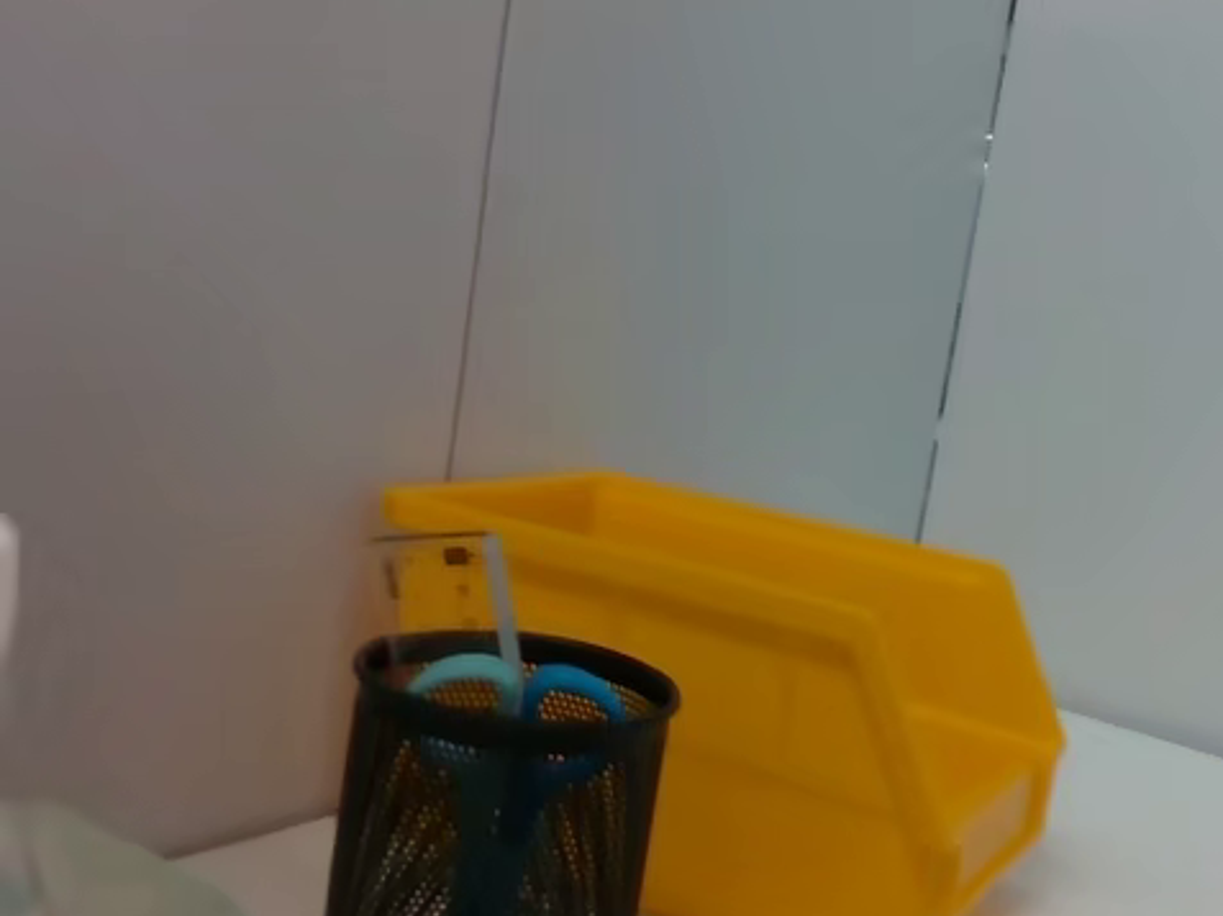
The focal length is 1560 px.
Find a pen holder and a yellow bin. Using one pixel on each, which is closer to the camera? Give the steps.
Pen holder: pixel (490, 886), depth: about 37.1 cm
Yellow bin: pixel (773, 717), depth: about 48.3 cm
Depths: 37.1 < 48.3
Closer to the camera: pen holder
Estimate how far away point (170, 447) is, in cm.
47.4
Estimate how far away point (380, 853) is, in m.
0.374
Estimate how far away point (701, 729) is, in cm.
49.5
